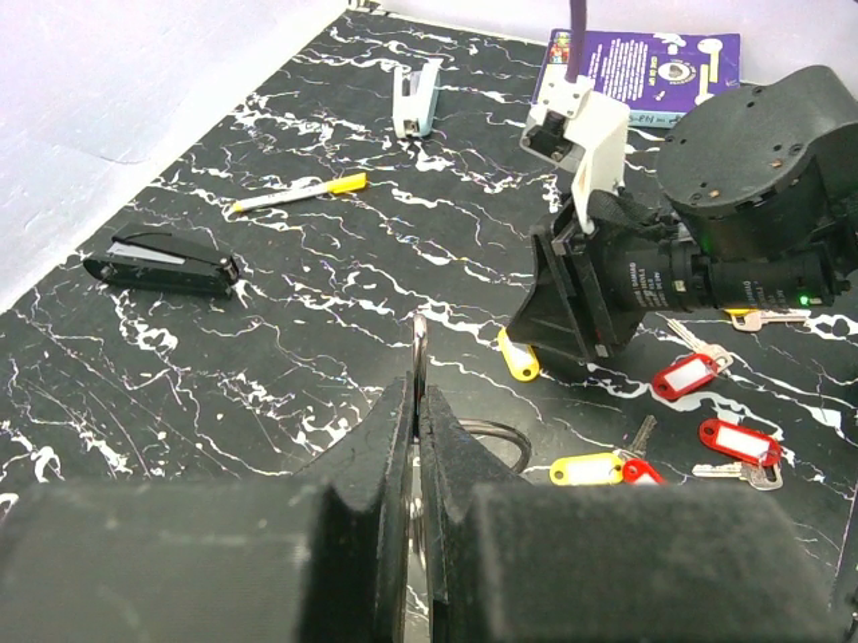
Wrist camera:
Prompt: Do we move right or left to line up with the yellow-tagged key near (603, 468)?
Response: right

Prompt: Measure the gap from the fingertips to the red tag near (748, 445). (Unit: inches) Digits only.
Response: 11.7

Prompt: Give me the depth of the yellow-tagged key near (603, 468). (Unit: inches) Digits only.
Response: 13.7

